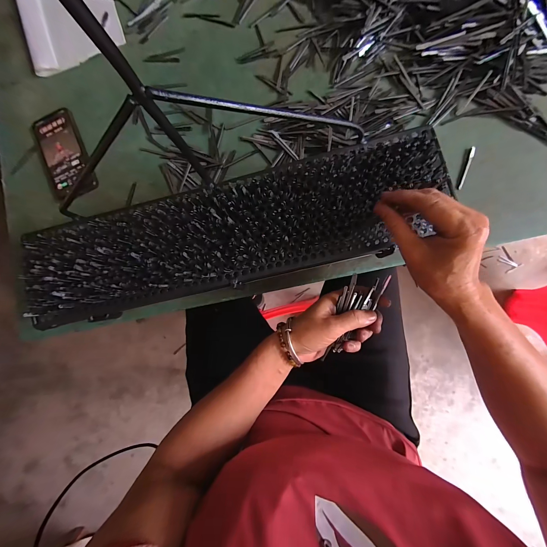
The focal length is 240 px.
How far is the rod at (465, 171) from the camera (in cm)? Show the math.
Edge pixels: (473, 146), (456, 189)
Actual size across the line of sight ≈ 6.9 cm
Apparent size = √((473 − 456)² + (189 − 146)²) = 46 px
Depth = focal length × actual size / apparent size = 240 × 6.9 / 46 = 36.0 cm
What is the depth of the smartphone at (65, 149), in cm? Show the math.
Edge pixels: (50, 113), (82, 195)
Actual size across the line of sight ≈ 15.5 cm
Apparent size = √((82 − 50)² + (195 − 113)²) = 88 px
Depth = focal length × actual size / apparent size = 240 × 15.5 / 88 = 42.3 cm
